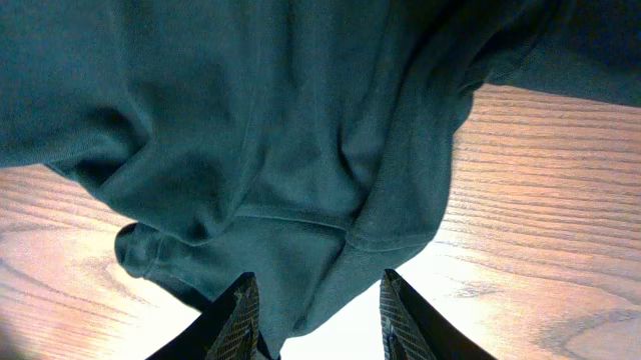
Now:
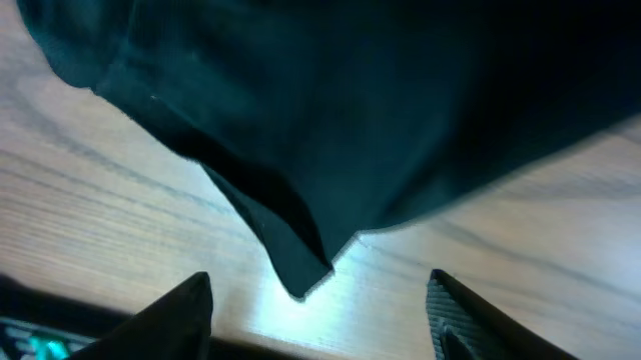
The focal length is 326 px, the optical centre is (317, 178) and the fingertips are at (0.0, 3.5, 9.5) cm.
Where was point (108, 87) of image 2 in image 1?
[150, 276]
